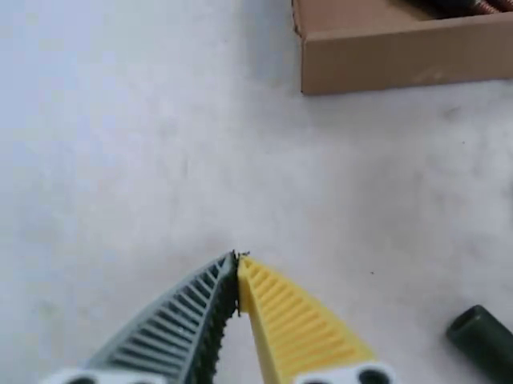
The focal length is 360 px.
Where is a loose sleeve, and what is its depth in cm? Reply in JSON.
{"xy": [484, 340], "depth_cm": 13.1}
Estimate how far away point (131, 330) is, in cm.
8.9
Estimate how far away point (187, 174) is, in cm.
18.3
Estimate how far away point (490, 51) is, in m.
0.157
